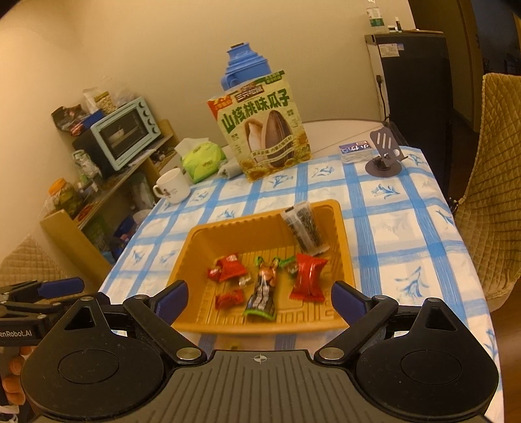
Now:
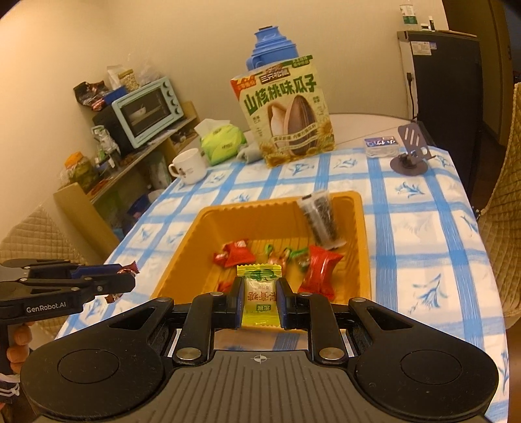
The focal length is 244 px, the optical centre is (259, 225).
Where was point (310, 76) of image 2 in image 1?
[283, 91]
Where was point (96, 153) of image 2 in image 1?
[78, 177]
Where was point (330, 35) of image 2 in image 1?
[299, 44]
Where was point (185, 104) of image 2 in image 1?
[161, 122]
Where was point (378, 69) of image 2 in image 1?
[348, 73]
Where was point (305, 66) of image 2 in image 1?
[277, 82]
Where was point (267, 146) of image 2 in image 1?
[247, 162]
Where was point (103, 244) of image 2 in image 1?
[93, 268]
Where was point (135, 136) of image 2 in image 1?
[116, 158]
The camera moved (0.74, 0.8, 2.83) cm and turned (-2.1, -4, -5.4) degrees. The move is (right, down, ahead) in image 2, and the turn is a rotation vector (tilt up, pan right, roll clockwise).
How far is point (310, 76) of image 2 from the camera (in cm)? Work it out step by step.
In image 1: (283, 91)
Lens distortion: too large to triangulate
Depth by eye ≈ 46.6 cm
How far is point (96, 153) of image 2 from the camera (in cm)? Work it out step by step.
In image 1: (78, 177)
Lens distortion: too large to triangulate
Depth by eye ≈ 115.6 cm
